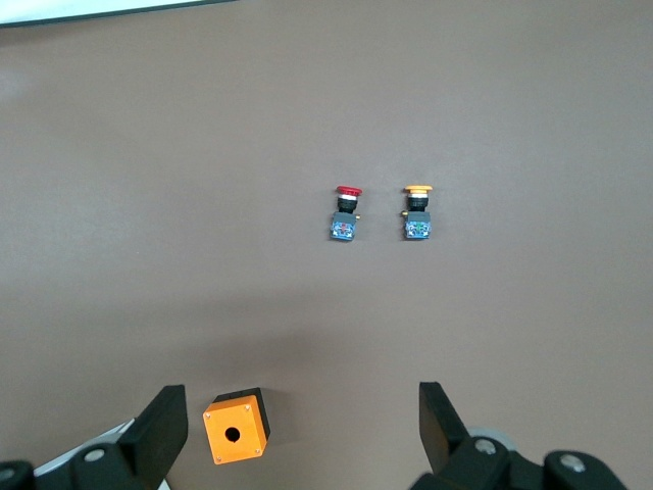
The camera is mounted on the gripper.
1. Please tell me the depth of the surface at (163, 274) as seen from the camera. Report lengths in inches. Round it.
24
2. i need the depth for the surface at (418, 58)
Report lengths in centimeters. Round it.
58
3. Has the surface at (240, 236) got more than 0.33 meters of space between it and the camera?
Yes.
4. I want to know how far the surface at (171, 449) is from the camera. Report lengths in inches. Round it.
5
